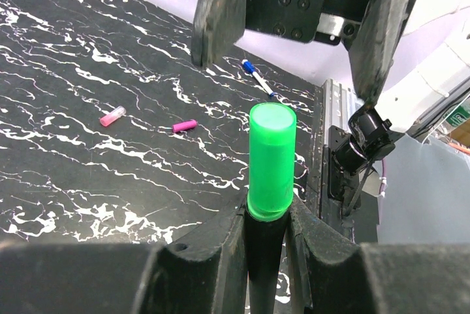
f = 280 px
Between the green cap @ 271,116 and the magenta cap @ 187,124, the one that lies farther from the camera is the magenta cap.
